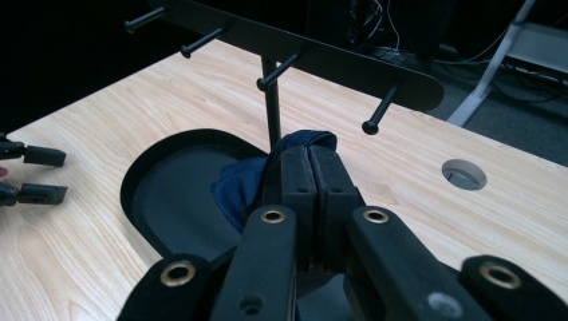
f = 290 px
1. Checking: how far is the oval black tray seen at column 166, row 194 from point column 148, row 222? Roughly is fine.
0.04 m
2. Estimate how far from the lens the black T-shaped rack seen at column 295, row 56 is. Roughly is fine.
0.19 m
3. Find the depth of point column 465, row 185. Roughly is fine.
0.34 m
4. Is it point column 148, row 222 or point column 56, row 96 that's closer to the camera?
Point column 148, row 222
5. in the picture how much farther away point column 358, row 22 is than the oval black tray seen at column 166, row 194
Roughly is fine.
1.28 m
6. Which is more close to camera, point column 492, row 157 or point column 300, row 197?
Point column 300, row 197
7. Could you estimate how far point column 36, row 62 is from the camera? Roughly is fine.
0.74 m
